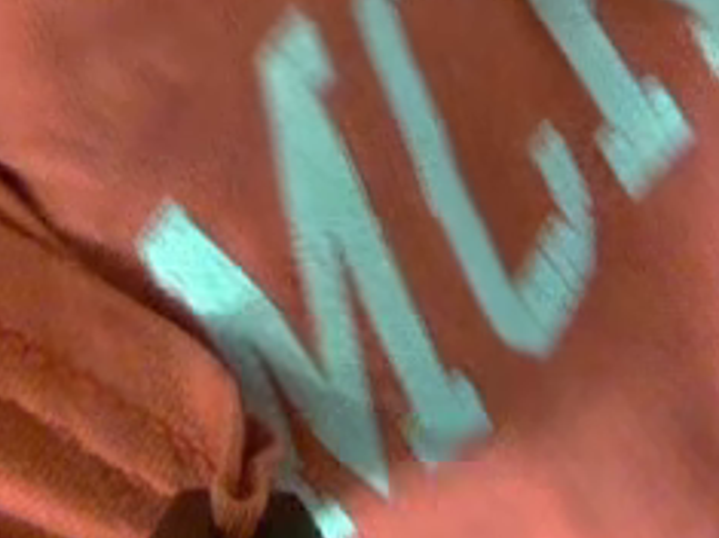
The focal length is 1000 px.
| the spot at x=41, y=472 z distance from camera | 0.11 m |
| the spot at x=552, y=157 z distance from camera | 0.10 m |
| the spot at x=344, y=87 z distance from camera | 0.10 m |
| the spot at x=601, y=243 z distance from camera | 0.10 m |
